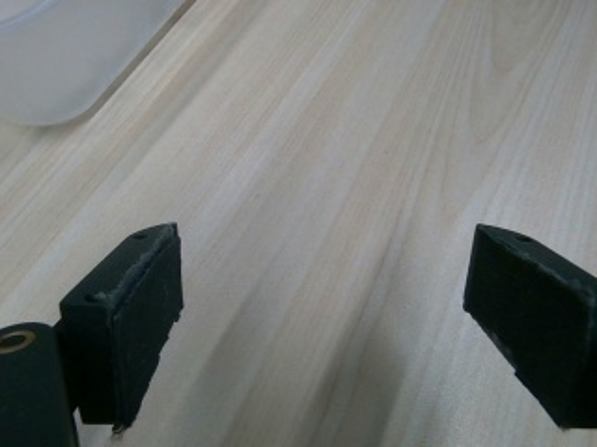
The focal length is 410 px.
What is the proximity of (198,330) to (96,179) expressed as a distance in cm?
7.0

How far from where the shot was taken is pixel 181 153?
6.10 inches

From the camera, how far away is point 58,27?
12.1 centimetres

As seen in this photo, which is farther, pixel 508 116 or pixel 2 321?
pixel 508 116

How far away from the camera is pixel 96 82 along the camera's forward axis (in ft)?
0.501

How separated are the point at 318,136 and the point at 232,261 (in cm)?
6.1

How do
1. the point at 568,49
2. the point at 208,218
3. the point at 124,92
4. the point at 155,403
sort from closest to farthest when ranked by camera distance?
1. the point at 155,403
2. the point at 208,218
3. the point at 124,92
4. the point at 568,49

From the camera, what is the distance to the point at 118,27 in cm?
14.8

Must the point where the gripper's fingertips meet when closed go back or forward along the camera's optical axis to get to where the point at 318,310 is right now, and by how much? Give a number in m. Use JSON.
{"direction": "forward", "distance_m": 0.018}

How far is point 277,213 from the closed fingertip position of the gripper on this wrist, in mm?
37

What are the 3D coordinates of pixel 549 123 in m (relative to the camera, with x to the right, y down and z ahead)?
(0.105, -0.042, 0.170)

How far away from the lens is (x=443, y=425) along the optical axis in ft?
0.389

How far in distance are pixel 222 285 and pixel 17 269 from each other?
6.9 cm

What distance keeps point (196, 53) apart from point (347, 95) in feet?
0.229

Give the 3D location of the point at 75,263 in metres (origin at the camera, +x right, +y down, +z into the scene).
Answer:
(-0.075, 0.014, 0.134)

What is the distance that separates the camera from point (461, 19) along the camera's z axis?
196 mm

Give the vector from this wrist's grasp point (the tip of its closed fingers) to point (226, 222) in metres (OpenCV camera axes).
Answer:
(-0.032, -0.008, 0.030)

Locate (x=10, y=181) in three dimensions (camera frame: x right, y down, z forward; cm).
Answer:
(-10.6, -1.5, 14.6)

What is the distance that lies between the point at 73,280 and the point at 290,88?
11.2 cm

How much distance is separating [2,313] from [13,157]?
0.201 ft

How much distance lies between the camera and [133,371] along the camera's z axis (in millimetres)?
67

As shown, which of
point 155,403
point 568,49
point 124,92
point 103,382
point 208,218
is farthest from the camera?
point 568,49

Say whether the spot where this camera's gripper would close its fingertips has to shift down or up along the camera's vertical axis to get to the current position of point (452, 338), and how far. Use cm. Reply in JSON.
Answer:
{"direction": "down", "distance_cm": 2.9}

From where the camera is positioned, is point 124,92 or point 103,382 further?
point 124,92

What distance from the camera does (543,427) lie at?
12.0cm

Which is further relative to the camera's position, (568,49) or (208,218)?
(568,49)

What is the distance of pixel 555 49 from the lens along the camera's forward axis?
190 millimetres
